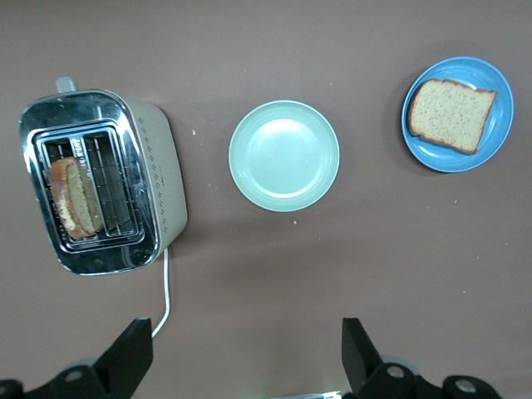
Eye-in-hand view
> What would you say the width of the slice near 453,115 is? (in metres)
Around 0.136 m.
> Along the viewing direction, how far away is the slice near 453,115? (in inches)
Around 22.2 in.
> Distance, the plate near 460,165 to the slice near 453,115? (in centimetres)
Around 9.3 cm.
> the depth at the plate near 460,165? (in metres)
Around 0.589 m.
